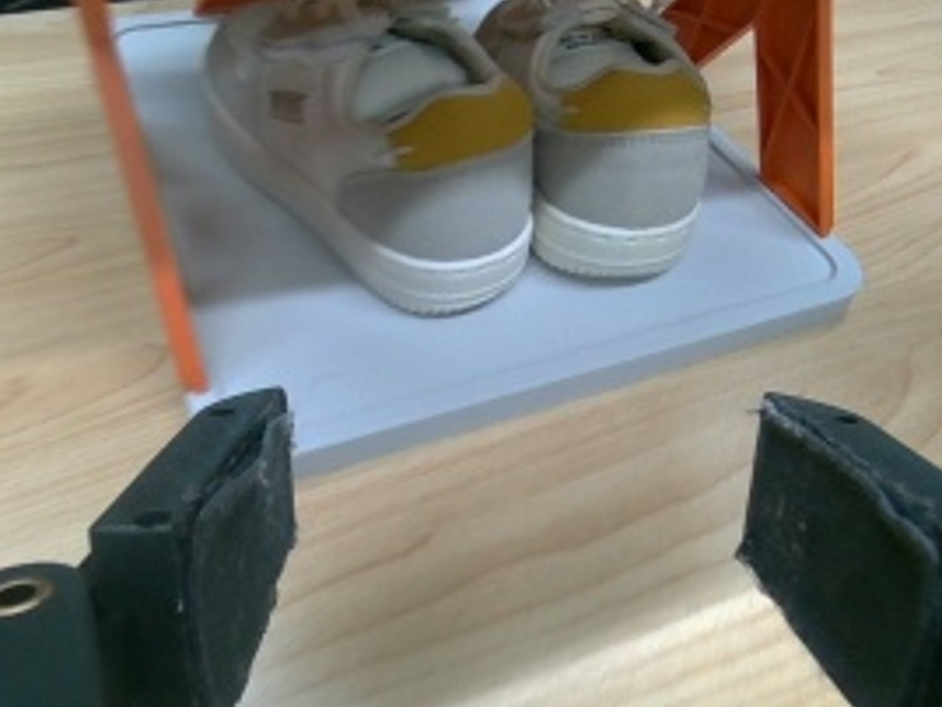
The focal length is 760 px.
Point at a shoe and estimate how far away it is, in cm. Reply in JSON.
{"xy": [369, 110], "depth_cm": 22.0}
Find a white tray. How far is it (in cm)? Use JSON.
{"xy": [393, 379], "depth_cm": 22.9}
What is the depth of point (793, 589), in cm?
8.9
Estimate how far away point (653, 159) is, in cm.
22.8
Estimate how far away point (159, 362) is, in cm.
23.6
